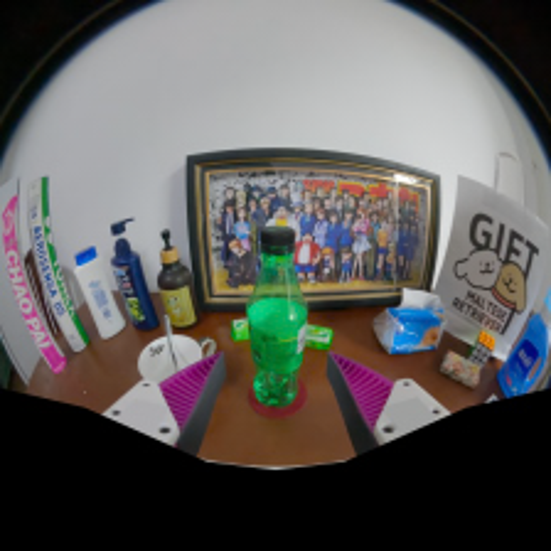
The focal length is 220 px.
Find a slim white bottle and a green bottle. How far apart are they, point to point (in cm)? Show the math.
Slim white bottle: at (109, 313), depth ~ 36.8 cm
Green bottle: at (276, 308), depth ~ 19.5 cm
Gap across the image ~ 37.9 cm
Depth gap = 36.8 - 19.5 = 17.3 cm
Straight-line distance = sqrt(gap across the image**2 + depth gap**2) = sqrt(37.9**2 + 17.3**2) = 41.7 cm
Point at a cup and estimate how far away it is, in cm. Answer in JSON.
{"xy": [156, 362], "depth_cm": 25.7}
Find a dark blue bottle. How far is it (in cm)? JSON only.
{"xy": [126, 264], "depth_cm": 34.0}
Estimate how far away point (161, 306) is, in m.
0.509
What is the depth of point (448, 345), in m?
0.342
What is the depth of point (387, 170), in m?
0.399
